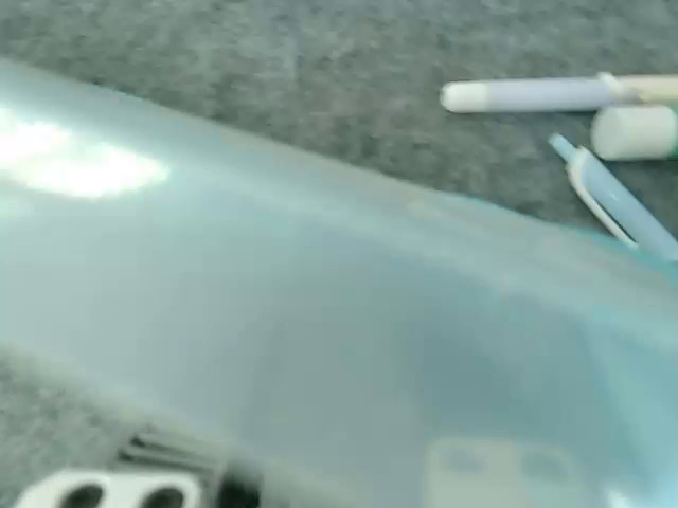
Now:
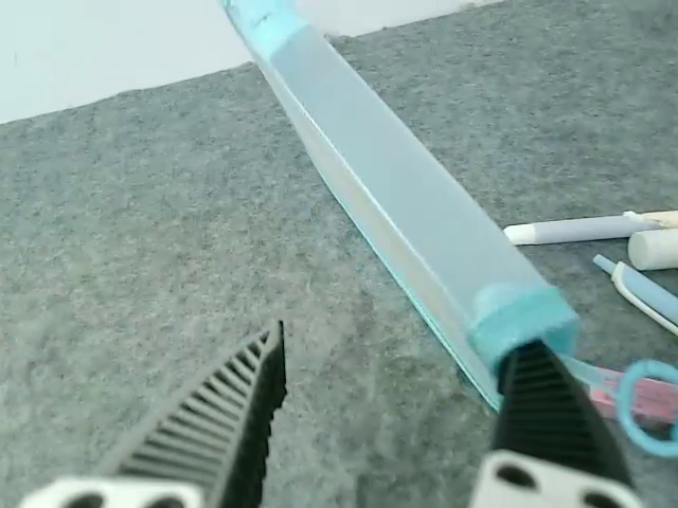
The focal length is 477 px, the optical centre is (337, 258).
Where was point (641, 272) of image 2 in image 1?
[604, 163]
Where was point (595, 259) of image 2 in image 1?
[553, 140]
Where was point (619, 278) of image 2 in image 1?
[579, 169]
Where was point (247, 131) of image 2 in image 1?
out of view
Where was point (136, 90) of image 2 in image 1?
out of view
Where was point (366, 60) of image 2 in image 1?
out of view
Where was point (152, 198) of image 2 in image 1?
out of view
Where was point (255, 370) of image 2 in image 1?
on the gripper
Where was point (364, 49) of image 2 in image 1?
out of view
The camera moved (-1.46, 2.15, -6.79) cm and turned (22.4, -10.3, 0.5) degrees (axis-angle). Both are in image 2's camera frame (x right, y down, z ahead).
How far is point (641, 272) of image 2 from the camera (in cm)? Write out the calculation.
Match in image 1: (604, 163)
Lens distortion: small
Corrected for the turn = (604, 163) rotated by (-22.4, 10.3, -0.5) degrees = (730, 349)
Disparity in x = 730 - 641 = 89 px
Pixels from centre = 730 - 337 = 393 px
Depth = (focal length * move right - pixels from centre * move ahead) / disparity = (477 * (-1.46) - 393 * (-6.79)) / 89 = (-696.42 - (-2668.47)) / 89 = 1972.05 / 89 = 22.2 cm
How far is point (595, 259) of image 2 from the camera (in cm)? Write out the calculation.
Match in image 1: (553, 140)
Lens distortion: small
Corrected for the turn = (553, 140) rotated by (-22.4, 10.3, -0.5) degrees = (661, 325)
Disparity in x = 661 - 595 = 66 px
Pixels from centre = 661 - 337 = 324 px
Depth = (focal length * move right - pixels from centre * move ahead) / disparity = (477 * (-1.46) - 324 * (-6.79)) / 66 = (-696.42 - (-2199.96)) / 66 = 1503.54 / 66 = 22.8 cm
